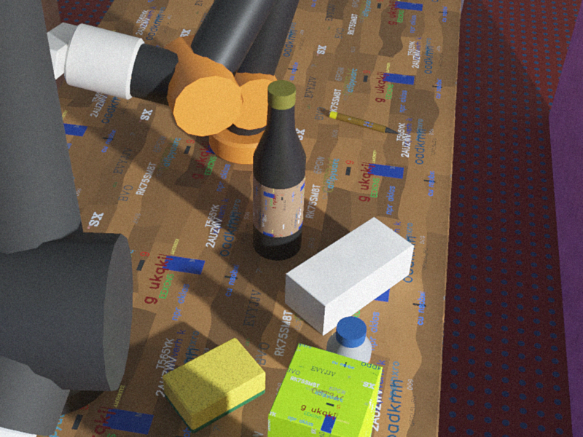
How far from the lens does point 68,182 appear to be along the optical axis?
1.864 ft

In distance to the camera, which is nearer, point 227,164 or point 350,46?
point 227,164

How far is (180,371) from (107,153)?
0.414 metres

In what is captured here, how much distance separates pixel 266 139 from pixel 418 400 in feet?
1.058

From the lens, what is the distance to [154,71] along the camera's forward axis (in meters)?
0.957

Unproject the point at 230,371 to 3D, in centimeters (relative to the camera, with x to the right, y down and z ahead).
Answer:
(-6.2, 15.7, 90.4)

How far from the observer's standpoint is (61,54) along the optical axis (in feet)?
3.070

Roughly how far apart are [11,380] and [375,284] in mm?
554

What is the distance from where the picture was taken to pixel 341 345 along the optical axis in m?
0.872

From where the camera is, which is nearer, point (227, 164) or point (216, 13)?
point (216, 13)

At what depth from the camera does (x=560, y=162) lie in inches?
89.36

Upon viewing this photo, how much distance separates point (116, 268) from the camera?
0.549 meters

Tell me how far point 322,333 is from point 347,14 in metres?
0.694

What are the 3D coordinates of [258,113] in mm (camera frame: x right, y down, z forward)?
(-43, -137, 1150)

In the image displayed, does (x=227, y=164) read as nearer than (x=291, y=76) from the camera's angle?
Yes

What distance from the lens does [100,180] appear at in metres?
1.164

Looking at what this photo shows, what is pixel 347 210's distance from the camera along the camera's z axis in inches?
44.81
